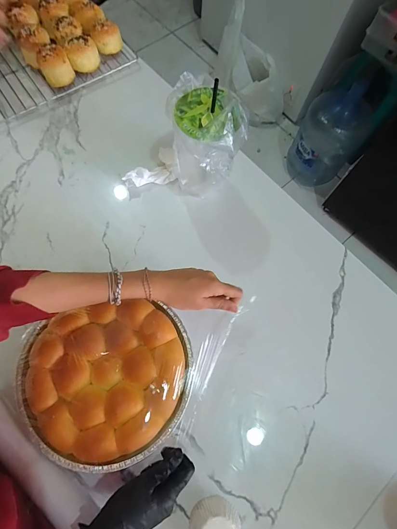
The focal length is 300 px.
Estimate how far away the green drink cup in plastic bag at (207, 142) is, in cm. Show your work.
Opposite edges: (186, 72), (203, 195)
Actual size ≈ 18.3 cm
Size in pixels = √((203 − 186)² + (195 − 72)²) = 124 px
Depth = focal length × actual size ÷ size in pixels = 300 × 18.3 ÷ 124 = 44.3 cm
